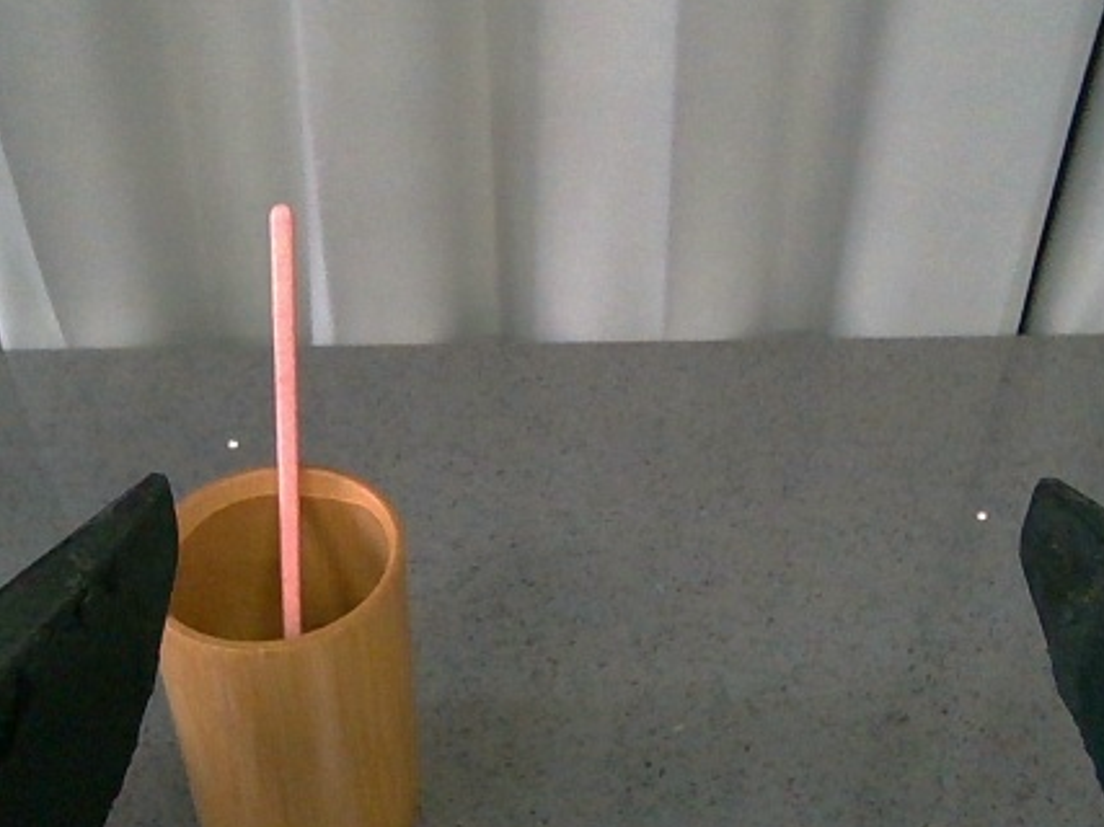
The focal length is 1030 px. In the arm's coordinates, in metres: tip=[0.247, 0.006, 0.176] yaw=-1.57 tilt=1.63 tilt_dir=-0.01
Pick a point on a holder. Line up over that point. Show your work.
Holder: at (293, 714)
Spot straight below the gripper: below the image
Offset right in the image: about -0.071 m
Offset up in the image: about 0.128 m
Image right, in the arm's axes = (cos(yaw), sin(yaw)) = (cos(-1.57), sin(-1.57)) = (0.001, -1.000)
Image up, in the arm's axes = (-sin(yaw), cos(yaw)) = (1.000, 0.001)
Move = offset right * image right + offset up * image up = -0.071 * (0.001, -1.000) + 0.128 * (1.000, 0.001) = (0.128, 0.071) m
Goal = tip + move = (0.247, 0.006) + (0.128, 0.071) = (0.375, 0.077) m
Distance to move = sqrt(0.128^2 + 0.071^2) = 0.146 m
Lined up before moving (within 0.02 m)? 0.146 >= 0.02, so no
